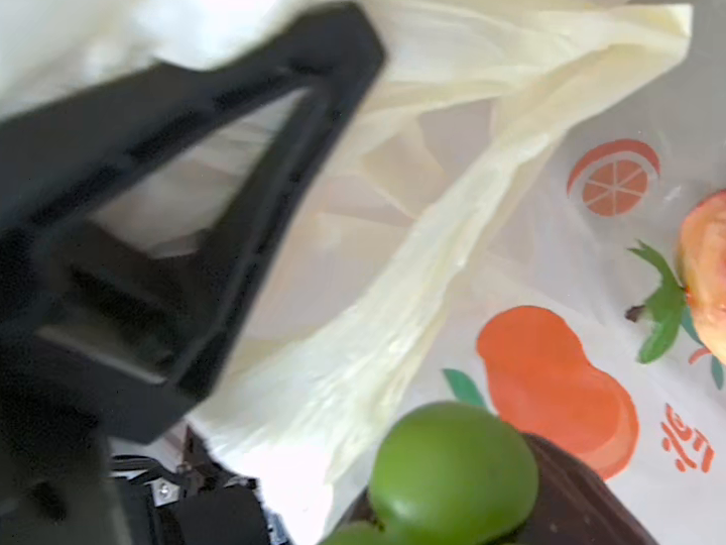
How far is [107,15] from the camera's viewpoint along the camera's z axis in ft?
0.30

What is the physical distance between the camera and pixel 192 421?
166 millimetres

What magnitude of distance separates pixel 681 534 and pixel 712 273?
10.2 cm

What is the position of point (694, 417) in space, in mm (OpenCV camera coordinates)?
(126, 51, 241)

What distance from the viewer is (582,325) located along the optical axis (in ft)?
0.91

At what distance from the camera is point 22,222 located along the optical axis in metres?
0.11

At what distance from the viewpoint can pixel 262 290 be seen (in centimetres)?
15.5

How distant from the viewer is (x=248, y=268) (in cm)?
13.8

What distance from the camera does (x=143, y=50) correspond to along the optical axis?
98mm

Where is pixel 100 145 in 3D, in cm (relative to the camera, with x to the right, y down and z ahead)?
(-3.4, -1.6, 10.0)

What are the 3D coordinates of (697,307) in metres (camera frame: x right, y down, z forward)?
(0.114, 0.011, 0.215)

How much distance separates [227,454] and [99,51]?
0.10 metres

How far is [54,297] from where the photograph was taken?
0.12 metres

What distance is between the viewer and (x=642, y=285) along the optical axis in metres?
0.26
